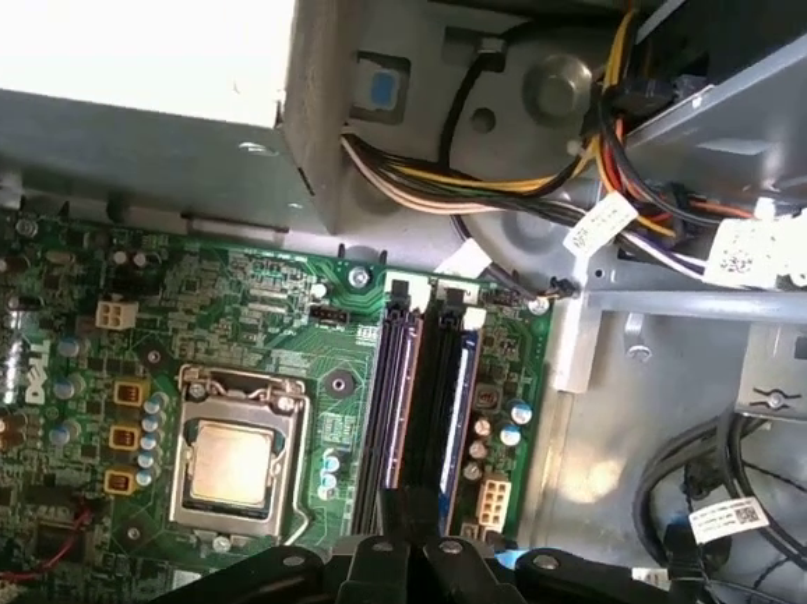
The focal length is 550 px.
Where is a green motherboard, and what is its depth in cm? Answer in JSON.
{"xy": [91, 331], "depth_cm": 21.5}
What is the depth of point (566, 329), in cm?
22.6
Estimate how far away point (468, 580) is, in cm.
10.0
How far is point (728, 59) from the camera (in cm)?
13.0
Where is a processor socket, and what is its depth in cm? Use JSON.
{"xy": [243, 424], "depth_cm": 21.9}
